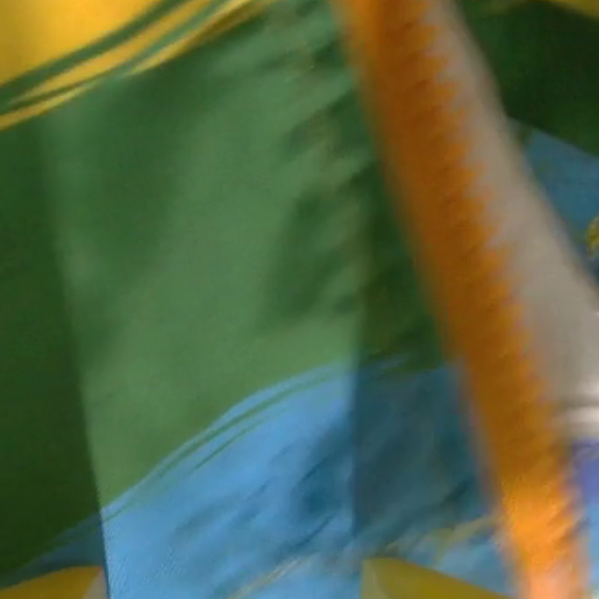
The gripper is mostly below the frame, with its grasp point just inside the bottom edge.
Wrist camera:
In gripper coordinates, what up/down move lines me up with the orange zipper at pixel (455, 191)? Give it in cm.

4.7 centimeters up

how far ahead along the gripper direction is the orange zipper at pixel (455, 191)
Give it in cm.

~3.7 centimeters

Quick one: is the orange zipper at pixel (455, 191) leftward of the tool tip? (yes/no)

no

